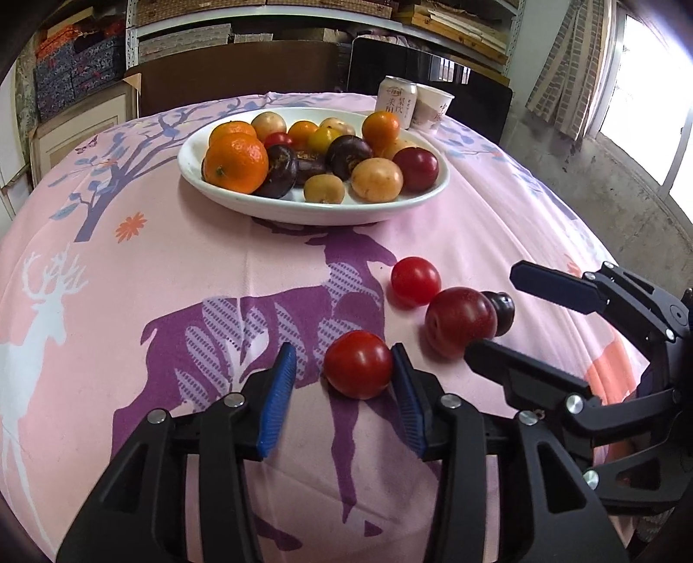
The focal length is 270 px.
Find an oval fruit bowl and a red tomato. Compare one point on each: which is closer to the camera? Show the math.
Oval fruit bowl: pixel (268, 208), depth ≈ 14.4 cm
Red tomato: pixel (358, 364), depth ≈ 10.4 cm
Comparison: 10.4 < 14.4
Closer to the camera: red tomato
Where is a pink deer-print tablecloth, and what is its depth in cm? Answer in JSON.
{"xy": [130, 282], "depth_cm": 13.4}
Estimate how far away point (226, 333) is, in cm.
12.8
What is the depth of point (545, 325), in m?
0.160
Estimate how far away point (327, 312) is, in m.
0.145
